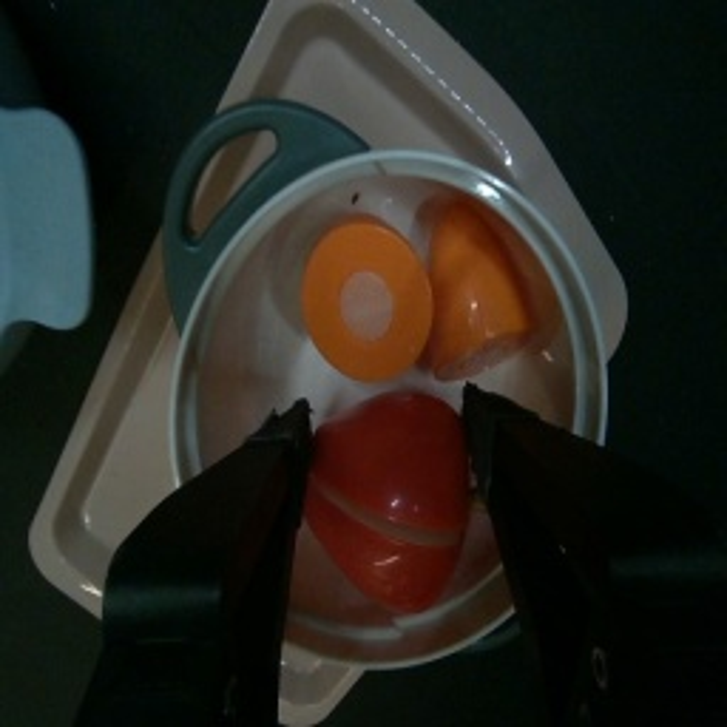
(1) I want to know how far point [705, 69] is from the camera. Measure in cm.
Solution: 14.8 centimeters.
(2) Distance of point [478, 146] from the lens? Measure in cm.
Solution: 14.9 centimeters.
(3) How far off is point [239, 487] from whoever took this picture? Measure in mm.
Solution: 92 millimeters.
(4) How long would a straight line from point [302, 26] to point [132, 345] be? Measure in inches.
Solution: 4.0 inches.
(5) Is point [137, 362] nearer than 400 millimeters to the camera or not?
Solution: Yes.
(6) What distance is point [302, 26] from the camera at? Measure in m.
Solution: 0.137 meters.
